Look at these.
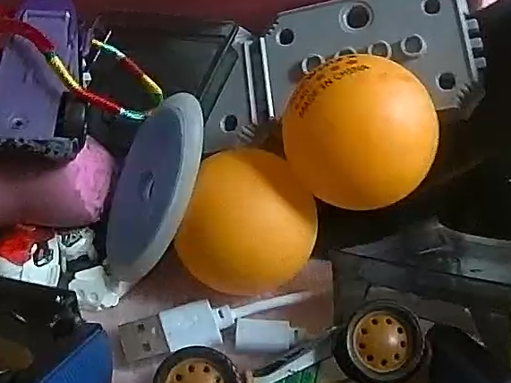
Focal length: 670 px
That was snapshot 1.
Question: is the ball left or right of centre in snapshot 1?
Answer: right

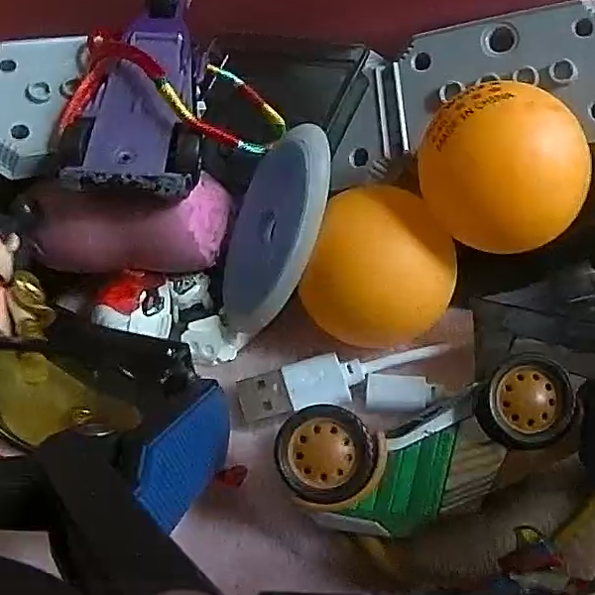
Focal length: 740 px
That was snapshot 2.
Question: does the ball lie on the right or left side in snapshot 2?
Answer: right

